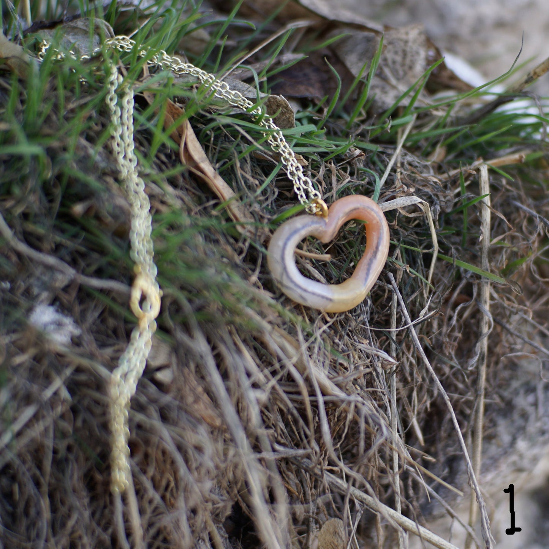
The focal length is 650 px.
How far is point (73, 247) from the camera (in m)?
0.157
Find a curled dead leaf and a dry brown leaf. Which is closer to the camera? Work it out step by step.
Curled dead leaf: at (80, 34), depth ≈ 19.3 cm
Dry brown leaf: at (394, 63), depth ≈ 22.9 cm
Compare the depths: 19.3 < 22.9
Closer to the camera: curled dead leaf
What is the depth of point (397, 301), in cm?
19.2
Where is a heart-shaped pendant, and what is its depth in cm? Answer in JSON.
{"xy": [326, 235], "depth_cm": 17.9}
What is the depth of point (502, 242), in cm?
21.1
